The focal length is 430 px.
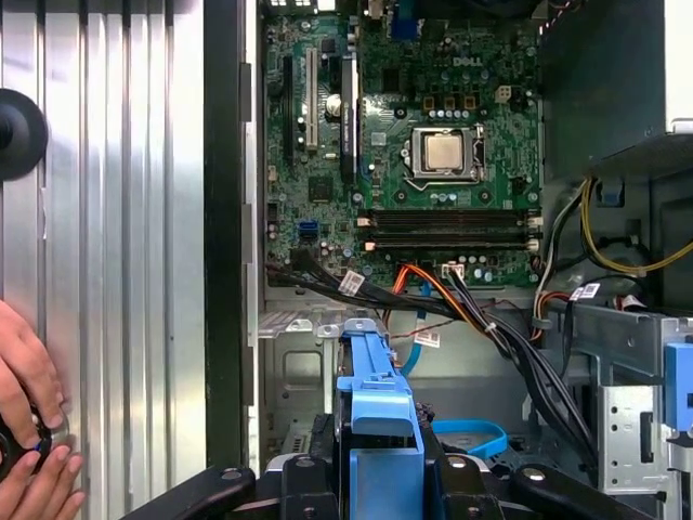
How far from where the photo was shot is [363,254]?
14.91 inches

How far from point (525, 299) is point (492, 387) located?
0.288 feet

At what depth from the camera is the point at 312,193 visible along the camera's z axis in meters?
0.379

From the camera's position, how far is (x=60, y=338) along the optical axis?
395 mm

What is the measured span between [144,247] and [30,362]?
0.442 feet

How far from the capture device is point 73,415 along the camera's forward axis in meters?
0.397

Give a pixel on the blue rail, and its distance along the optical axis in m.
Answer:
(380, 395), 0.123 m

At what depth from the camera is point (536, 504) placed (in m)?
0.101

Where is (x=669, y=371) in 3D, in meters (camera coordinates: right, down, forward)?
(0.178, 0.058, 0.233)

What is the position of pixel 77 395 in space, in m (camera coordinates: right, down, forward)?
(-0.250, 0.121, 0.396)

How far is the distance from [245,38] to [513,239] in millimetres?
267

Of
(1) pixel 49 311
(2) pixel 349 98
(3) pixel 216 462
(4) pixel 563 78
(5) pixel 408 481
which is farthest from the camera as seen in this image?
(1) pixel 49 311

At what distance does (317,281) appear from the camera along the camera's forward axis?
1.075 ft

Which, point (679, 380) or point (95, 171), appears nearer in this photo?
point (679, 380)

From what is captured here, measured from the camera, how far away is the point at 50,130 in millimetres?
397

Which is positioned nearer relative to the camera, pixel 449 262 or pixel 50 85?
pixel 449 262

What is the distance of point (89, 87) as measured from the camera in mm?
396

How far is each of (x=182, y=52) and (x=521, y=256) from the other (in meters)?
0.364
